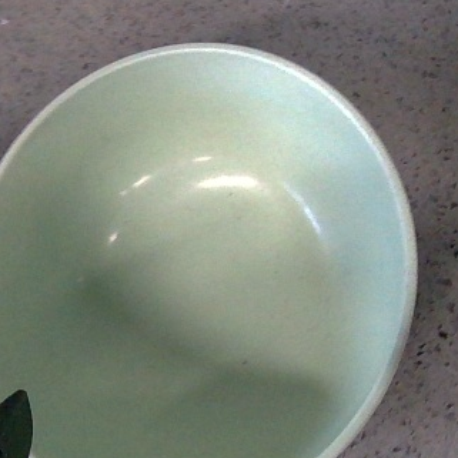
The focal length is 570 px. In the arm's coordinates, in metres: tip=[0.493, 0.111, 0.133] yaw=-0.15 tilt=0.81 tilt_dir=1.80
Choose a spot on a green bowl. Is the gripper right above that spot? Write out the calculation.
Green bowl: pixel (190, 264)
Where the gripper would land: (322, 405)
Offset right in the image ≈ -0.049 m
Offset up in the image ≈ 0.051 m
Image right, in the arm's axes = (cos(yaw), sin(yaw)) = (cos(-0.15), sin(-0.15)) = (0.989, -0.149)
Image up, in the arm's axes = (-sin(yaw), cos(yaw)) = (0.149, 0.989)
Move = offset right × image right + offset up × image up = -0.049 × (0.989, -0.149) + 0.051 × (0.149, 0.989) = (-0.041, 0.058) m
Target = tip + move = (0.493, 0.111) + (-0.041, 0.058) = (0.452, 0.169) m
Length of the move = √((-0.041)² + 0.058²) = 0.071 m
Lined up (within 0.02 m)? 0.071 ≥ 0.02, so no
